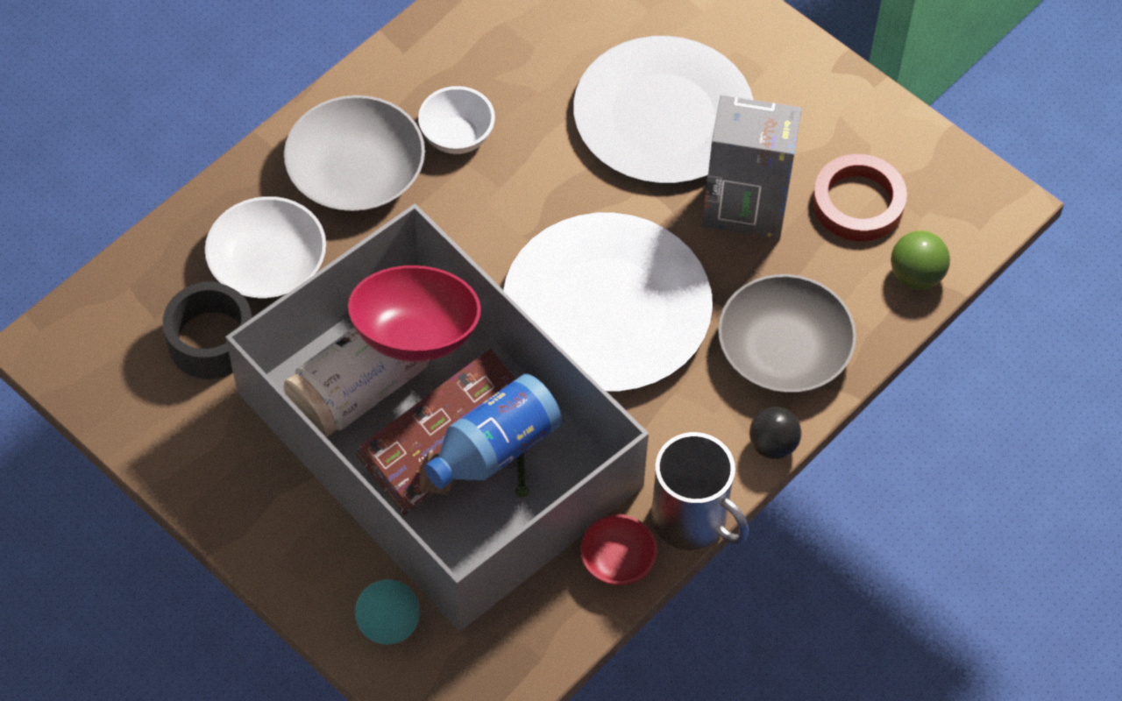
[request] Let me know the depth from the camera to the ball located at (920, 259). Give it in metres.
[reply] 2.70 meters
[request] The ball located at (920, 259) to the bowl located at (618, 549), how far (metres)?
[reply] 0.48 meters
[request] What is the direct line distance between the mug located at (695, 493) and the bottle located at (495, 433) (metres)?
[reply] 0.25 meters
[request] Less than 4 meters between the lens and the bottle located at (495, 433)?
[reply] Yes
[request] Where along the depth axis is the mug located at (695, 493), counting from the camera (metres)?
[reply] 2.61 meters
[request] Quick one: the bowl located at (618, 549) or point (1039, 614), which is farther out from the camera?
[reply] Point (1039, 614)
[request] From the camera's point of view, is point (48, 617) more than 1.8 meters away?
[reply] Yes
